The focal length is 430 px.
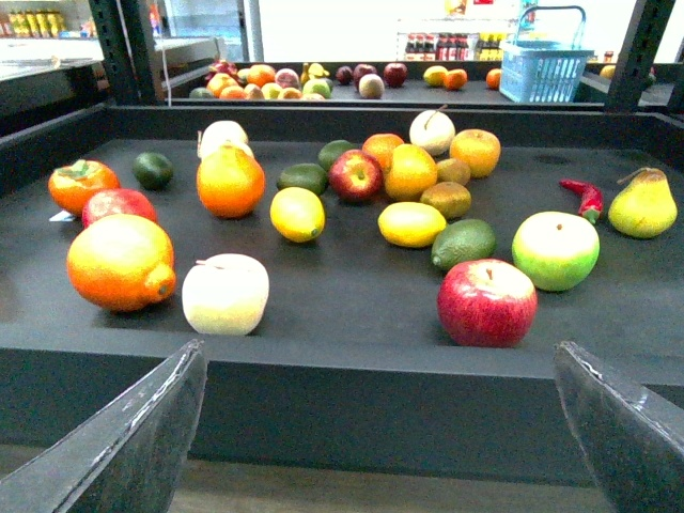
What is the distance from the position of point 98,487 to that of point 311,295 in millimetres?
389

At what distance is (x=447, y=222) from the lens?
23.64 inches

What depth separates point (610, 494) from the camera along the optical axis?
8.3 centimetres

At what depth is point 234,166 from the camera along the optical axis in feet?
1.909

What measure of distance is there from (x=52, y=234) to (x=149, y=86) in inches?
26.49

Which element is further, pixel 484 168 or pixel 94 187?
pixel 484 168

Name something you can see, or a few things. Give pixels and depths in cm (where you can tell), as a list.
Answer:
- shelf (321, 369)
- lemon (412, 224): 52.3 cm
- green avocado (463, 243): 47.7 cm

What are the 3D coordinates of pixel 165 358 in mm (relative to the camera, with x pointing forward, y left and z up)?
(238, 99, -54)

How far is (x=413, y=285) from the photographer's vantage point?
467 millimetres

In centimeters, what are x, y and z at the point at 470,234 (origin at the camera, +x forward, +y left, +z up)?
(48.4, -14.6, 3.1)

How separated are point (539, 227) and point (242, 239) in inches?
14.15

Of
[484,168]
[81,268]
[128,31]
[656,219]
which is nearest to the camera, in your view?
[81,268]

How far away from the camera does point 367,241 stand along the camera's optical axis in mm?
557

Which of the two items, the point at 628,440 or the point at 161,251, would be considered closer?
the point at 628,440

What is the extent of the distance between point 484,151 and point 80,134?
2.532 feet

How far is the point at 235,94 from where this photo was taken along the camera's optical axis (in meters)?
1.160

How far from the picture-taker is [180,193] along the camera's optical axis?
2.264 ft

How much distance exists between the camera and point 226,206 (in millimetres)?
591
